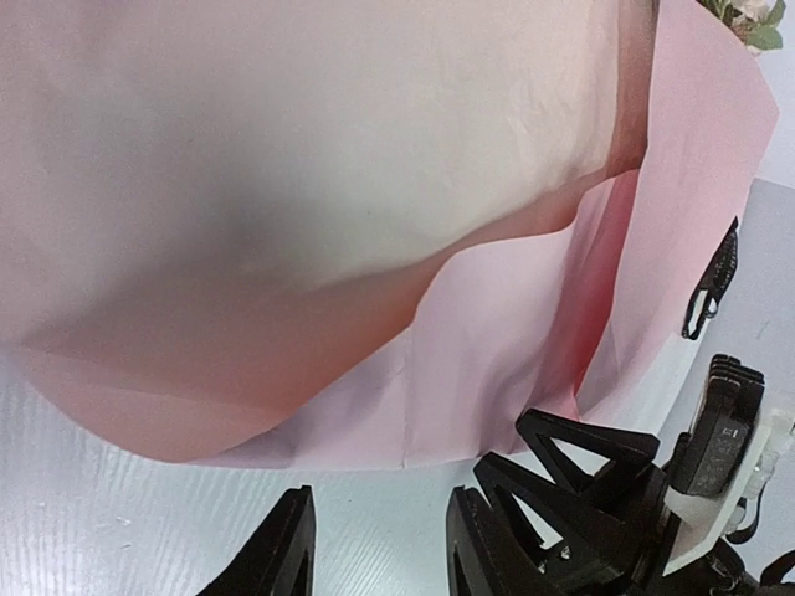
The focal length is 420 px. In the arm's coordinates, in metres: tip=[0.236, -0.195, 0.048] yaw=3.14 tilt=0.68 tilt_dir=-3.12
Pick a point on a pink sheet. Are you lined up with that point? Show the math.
Pink sheet: pixel (544, 319)
Going straight down, the gripper lands at: (293, 406)
Offset right in the image ~ 0.129 m
Offset up in the image ~ -0.010 m, ignoring height (the point only appears above the landing spot because of the viewpoint)
Image right, in the arm's axes = (cos(yaw), sin(yaw)) = (cos(3.14), sin(3.14)) = (-1.000, 0.002)
Image up, in the arm's axes = (-sin(yaw), cos(yaw)) = (-0.002, -1.000)
Move = offset right * image right + offset up * image up = 0.129 * (-1.000, 0.002) + (-0.010) * (-0.002, -1.000) = (-0.129, 0.010) m
Goal = tip + move = (0.236, -0.195) + (-0.129, 0.010) = (0.107, -0.185) m
Distance to move = sqrt((-0.129)**2 + 0.010**2) = 0.129 m
Lined up (within 0.02 m)? 0.129 >= 0.02, so no
